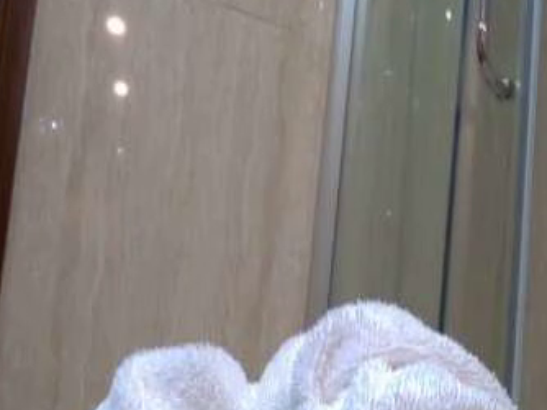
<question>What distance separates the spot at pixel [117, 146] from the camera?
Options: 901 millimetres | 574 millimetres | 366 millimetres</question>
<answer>901 millimetres</answer>
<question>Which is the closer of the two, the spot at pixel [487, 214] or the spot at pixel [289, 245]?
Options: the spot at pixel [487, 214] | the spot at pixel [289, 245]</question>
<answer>the spot at pixel [487, 214]</answer>
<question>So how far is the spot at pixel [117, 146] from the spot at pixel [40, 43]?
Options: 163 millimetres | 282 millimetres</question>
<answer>163 millimetres</answer>
